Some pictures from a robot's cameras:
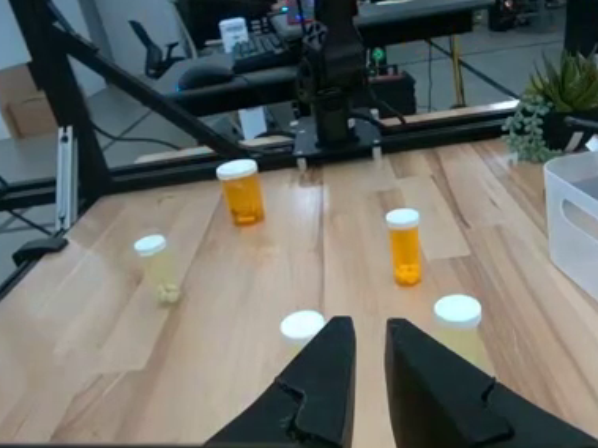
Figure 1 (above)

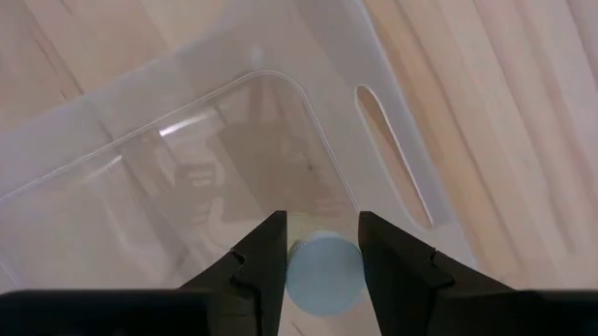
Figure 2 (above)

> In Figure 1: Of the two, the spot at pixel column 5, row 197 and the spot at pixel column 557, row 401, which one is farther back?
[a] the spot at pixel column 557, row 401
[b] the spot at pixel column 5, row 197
[b]
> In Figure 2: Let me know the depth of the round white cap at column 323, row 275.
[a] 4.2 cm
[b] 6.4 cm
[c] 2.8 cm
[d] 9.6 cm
[d]
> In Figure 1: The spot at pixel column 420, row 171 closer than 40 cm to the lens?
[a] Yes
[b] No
[b]
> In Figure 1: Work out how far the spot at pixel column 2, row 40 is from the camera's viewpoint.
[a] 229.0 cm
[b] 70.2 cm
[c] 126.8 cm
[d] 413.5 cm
[d]
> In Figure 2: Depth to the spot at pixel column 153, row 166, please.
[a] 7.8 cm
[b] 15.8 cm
[b]
